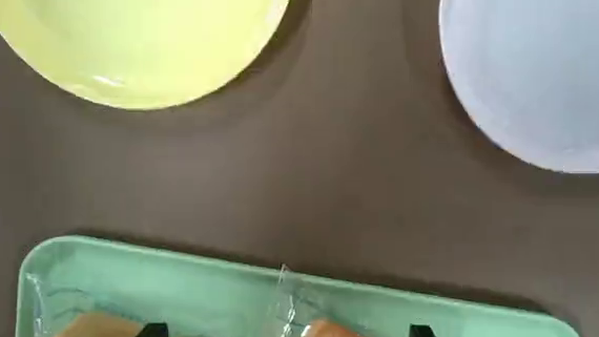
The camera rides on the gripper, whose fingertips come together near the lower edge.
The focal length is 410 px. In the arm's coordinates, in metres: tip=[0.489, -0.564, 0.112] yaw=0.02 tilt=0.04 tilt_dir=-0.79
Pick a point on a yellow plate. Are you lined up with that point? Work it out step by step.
Yellow plate: pixel (132, 24)
Going straight down, the gripper lands at: (298, 248)
Error right in the image: about -0.096 m
Error up in the image: about 0.141 m
Image right, in the arm's axes = (cos(yaw), sin(yaw)) = (cos(0.02), sin(0.02)) = (1.000, 0.020)
Image up, in the arm's axes = (-sin(yaw), cos(yaw)) = (-0.020, 1.000)
Move = error right * image right + error up * image up = -0.096 * (1.000, 0.020) + 0.141 * (-0.020, 1.000) = (-0.099, 0.139) m
Target = tip + move = (0.489, -0.564) + (-0.099, 0.139) = (0.390, -0.425) m
Length of the move = sqrt((-0.099)^2 + 0.139^2) = 0.171 m
Lined up (within 0.02 m)? 0.171 >= 0.02, so no
